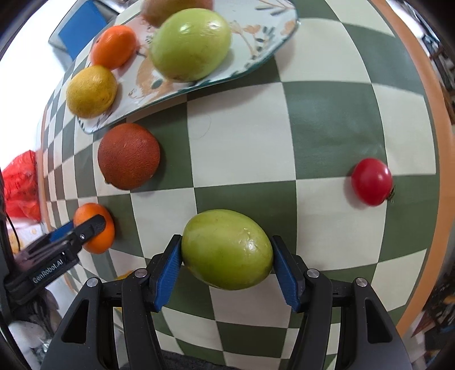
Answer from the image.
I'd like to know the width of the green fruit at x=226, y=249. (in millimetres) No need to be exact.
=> 53
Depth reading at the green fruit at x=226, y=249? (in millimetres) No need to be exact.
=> 85
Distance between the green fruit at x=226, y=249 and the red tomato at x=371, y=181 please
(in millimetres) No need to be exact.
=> 96
